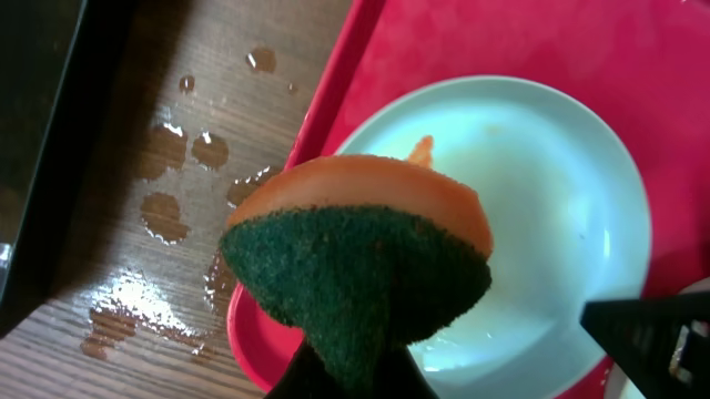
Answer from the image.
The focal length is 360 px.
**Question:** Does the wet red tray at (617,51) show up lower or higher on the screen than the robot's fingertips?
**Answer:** higher

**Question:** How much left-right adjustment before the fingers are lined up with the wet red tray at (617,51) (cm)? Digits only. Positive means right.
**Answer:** +14.2

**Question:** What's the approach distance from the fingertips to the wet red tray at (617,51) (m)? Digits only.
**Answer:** 0.138

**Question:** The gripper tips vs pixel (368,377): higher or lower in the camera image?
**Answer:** higher

